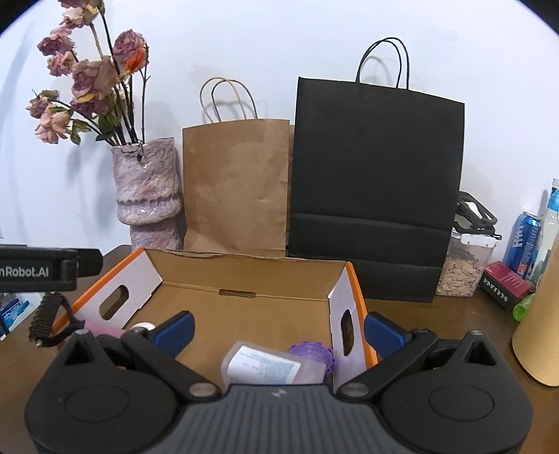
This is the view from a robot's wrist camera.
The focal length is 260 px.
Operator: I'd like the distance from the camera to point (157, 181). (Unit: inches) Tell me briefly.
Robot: 15.7 inches, roughly.
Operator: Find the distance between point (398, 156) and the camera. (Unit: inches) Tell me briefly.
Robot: 12.2 inches.
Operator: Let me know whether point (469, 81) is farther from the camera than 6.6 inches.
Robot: yes
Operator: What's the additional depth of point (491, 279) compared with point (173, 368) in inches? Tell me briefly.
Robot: Estimated 12.2 inches.
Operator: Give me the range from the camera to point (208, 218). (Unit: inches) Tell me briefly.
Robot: About 17.6 inches from the camera.
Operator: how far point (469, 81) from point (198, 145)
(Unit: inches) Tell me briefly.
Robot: It comes to 20.7 inches.
